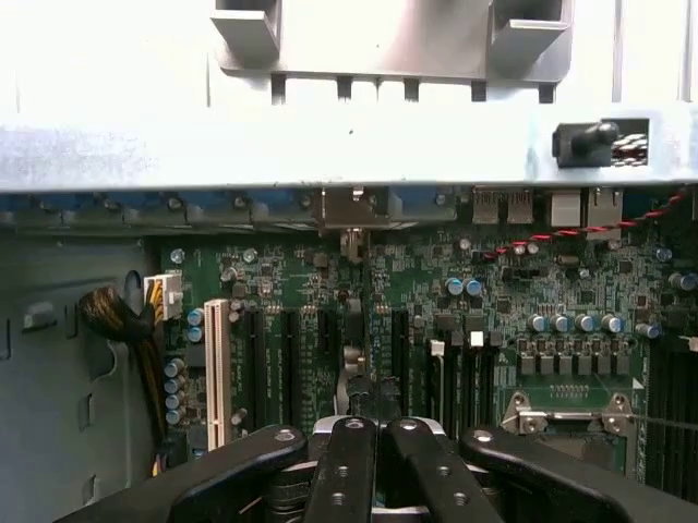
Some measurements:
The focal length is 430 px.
> What depth would a depth sensor at the camera report for the spot at <317, 195>?
about 13.1 cm
> How far is the spot at <416, 236> from where the picture was taken?
about 23.9 cm
> Estimate the distance between the camera and the spot at <177, 339>.
about 24.6 cm
> The spot at <224, 48>: less than 10 cm from camera?
no
> the spot at <397, 359> further from lens than the spot at <497, 464>
yes
> The spot at <358, 119> — depth?
about 8.9 cm
> How much is the distance from the spot at <177, 339> to the spot at <416, 236>?
about 14.8 cm
> Calculate the distance from the spot at <397, 359> to the spot at <317, 195>.
about 13.6 cm
